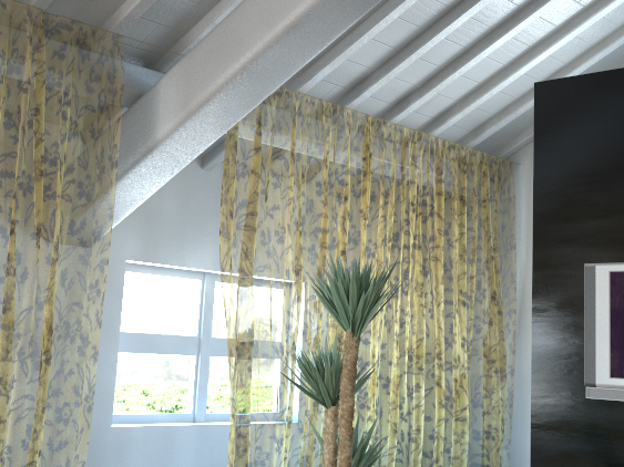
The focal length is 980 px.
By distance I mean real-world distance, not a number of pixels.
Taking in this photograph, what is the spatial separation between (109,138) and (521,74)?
508 centimetres

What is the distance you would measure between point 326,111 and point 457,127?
206 inches

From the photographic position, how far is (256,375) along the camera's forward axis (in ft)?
37.4

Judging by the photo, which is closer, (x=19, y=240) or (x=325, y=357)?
(x=325, y=357)

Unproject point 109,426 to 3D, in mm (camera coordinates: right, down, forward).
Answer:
(-1121, 1064, 5526)

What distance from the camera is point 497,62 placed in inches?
239

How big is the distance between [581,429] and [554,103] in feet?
5.38

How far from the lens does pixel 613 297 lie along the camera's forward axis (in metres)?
4.67

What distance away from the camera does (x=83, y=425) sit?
31.1 ft

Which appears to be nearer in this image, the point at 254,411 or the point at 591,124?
the point at 591,124

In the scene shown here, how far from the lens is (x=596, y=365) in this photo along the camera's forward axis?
4689 millimetres

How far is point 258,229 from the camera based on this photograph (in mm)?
11569

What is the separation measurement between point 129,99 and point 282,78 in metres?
0.85

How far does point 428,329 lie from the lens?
526 inches

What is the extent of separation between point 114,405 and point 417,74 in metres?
2.65

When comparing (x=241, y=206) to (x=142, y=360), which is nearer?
(x=142, y=360)

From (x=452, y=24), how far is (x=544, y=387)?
203 centimetres

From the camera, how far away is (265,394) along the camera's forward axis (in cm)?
1132

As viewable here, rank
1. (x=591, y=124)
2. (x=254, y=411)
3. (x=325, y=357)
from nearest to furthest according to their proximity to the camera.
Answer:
(x=325, y=357), (x=591, y=124), (x=254, y=411)

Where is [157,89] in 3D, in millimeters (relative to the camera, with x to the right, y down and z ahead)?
(-749, -703, 4745)

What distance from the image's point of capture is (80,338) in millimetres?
9667

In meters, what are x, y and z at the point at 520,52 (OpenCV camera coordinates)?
(1.29, -1.12, 6.03)

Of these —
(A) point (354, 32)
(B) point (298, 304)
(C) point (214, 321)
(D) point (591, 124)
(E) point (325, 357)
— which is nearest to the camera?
(E) point (325, 357)
